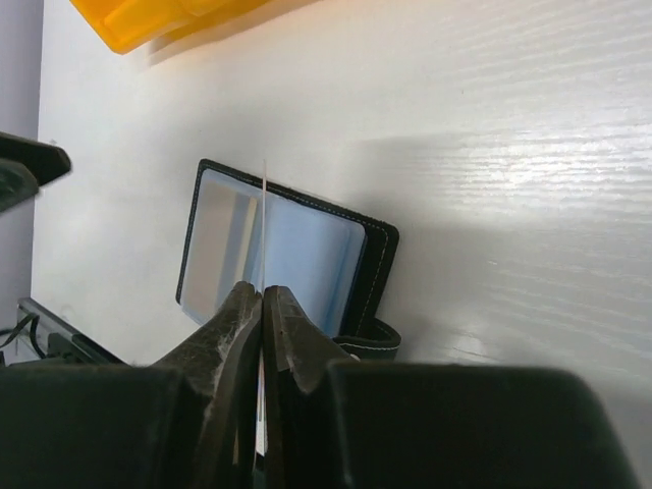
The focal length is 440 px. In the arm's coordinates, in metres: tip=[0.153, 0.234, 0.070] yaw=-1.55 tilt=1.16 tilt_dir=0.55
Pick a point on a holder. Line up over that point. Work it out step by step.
Holder: at (304, 250)
Going straight down, the gripper lands at: (371, 289)
Offset right in the picture ≈ -0.040 m
Offset up in the picture ≈ 0.017 m
Picture right, in the arm's axes = (cos(yaw), sin(yaw)) = (cos(-1.55), sin(-1.55)) = (0.021, -1.000)
Picture up, in the arm's axes = (-sin(yaw), cos(yaw)) = (1.000, 0.021)
Move = offset right × picture right + offset up × picture up = -0.040 × (0.021, -1.000) + 0.017 × (1.000, 0.021) = (0.016, 0.040) m
New position = tip + move = (0.153, 0.234) + (0.016, 0.040) = (0.169, 0.274) m
Length of the move = √(0.016² + 0.040²) = 0.043 m
Lined up before moving (within 0.02 m)? 0.043 ≥ 0.02, so no
